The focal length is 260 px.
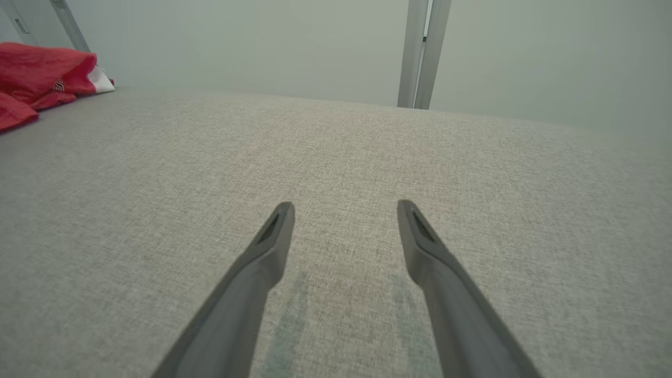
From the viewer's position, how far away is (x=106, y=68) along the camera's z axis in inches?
31.31

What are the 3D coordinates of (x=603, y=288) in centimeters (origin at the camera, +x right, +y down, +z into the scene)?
(13.4, 5.0, 12.4)

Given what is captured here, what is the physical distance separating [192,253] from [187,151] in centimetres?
11.9

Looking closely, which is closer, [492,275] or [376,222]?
[492,275]

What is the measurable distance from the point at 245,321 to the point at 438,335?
5.0 centimetres

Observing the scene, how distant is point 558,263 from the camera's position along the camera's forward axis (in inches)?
5.30

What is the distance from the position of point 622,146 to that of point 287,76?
608 mm

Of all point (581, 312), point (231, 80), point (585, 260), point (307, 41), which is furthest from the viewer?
point (231, 80)

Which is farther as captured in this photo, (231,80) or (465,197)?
(231,80)

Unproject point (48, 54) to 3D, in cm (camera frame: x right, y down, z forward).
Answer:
(-38.3, -17.8, 32.1)

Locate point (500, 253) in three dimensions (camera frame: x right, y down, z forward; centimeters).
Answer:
(8.9, 3.6, 14.0)

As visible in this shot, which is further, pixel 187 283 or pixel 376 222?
pixel 376 222

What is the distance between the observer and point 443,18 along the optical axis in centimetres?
48.4

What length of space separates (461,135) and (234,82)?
63.5 cm

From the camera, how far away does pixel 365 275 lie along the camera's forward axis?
13.2 cm

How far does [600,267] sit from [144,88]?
1.823ft

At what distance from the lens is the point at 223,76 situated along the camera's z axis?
691mm

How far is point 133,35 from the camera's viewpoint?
2.279ft

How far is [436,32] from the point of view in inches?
19.69

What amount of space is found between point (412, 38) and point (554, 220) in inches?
18.88

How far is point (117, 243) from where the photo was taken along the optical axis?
5.92 inches

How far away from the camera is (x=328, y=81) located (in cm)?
61.4

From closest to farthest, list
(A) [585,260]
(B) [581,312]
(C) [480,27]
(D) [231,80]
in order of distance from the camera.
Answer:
(B) [581,312] < (A) [585,260] < (C) [480,27] < (D) [231,80]
